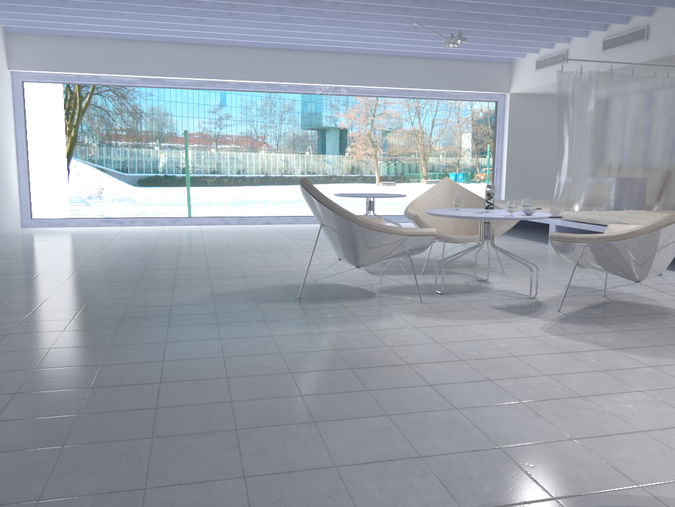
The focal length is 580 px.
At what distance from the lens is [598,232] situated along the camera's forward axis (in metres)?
6.42

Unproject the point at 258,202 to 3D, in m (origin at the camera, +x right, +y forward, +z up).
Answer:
(-1.36, 10.09, 0.88)

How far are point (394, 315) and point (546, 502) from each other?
1.88 m

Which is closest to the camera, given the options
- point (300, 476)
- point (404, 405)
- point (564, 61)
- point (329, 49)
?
point (300, 476)

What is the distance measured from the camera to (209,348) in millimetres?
2650

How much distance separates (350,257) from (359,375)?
53.6 inches

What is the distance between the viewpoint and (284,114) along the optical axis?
999 centimetres

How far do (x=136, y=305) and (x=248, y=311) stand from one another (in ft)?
2.25

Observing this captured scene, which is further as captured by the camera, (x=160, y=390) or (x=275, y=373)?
(x=275, y=373)

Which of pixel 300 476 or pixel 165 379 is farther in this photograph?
pixel 165 379

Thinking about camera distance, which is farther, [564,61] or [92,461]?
[564,61]

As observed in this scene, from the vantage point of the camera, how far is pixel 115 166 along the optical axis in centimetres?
946

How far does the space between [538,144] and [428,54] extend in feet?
7.56

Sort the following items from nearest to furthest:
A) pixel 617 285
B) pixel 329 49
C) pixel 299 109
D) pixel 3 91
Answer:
pixel 617 285, pixel 3 91, pixel 329 49, pixel 299 109

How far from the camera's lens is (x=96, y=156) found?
9.37 m

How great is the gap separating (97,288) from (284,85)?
517 centimetres

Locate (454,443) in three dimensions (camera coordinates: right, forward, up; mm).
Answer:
(351, 1753, -570)

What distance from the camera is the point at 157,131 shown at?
9.53 m

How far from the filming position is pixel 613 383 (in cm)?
227

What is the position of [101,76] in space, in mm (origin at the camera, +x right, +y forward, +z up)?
(-3116, 7729, 2340)

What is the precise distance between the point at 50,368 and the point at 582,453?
2001 mm

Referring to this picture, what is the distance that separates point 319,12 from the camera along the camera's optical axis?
6.42 m

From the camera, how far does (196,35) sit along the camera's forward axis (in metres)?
7.46
